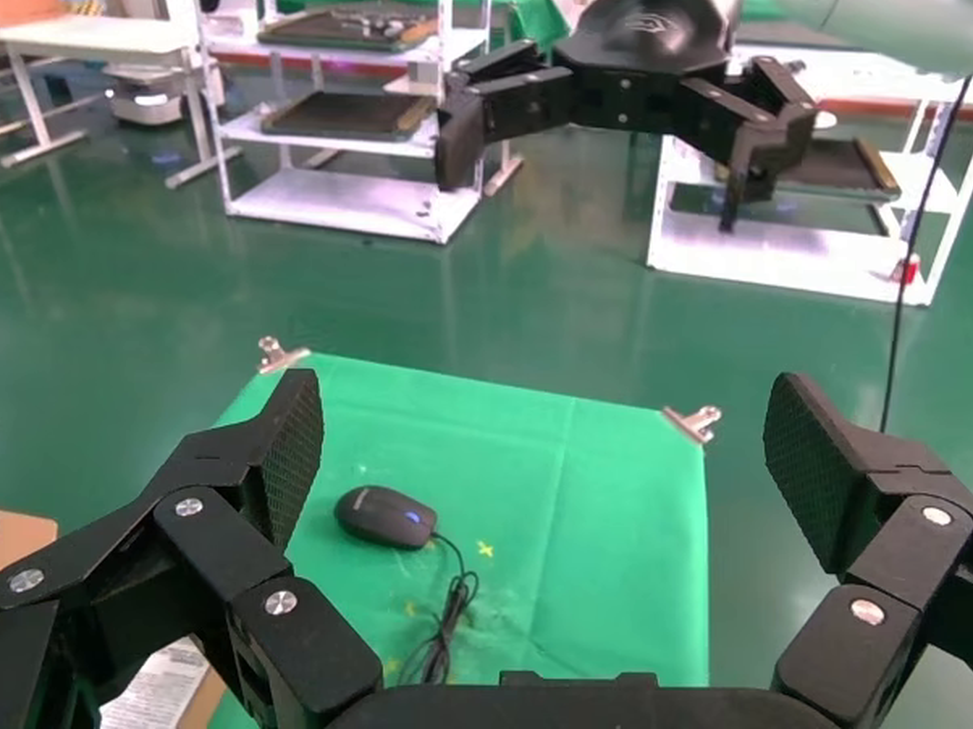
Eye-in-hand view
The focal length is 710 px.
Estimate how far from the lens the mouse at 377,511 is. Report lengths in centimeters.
The mouse at 377,511 appears at a camera distance of 65.3 cm.
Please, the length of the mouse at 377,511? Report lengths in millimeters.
The longest side of the mouse at 377,511 is approximately 95 mm.
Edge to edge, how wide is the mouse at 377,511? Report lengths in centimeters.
The true width of the mouse at 377,511 is 5.0 cm.
